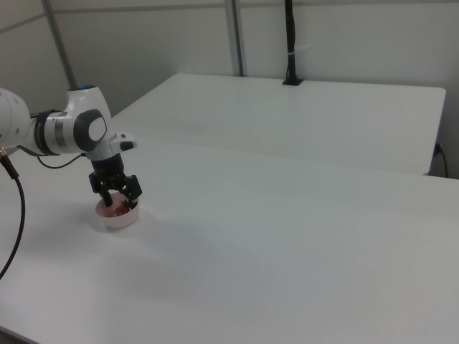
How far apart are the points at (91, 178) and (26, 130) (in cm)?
41.6
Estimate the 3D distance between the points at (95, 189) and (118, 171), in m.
0.119
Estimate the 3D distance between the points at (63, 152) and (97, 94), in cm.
15.7
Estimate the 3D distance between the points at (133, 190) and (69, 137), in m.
0.241
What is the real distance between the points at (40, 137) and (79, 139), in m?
0.092
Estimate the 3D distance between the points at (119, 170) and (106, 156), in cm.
6.0
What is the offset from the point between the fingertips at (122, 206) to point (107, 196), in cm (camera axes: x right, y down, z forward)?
-4.2, -2.7, 0.7
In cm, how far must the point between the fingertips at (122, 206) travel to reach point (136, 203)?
5.8
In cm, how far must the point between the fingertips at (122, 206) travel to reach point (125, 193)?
7.3
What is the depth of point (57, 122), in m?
0.960
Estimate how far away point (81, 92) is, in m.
1.003
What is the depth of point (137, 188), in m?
1.150
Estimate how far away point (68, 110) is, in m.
0.978
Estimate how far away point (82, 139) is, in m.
0.960
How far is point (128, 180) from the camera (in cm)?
111.8
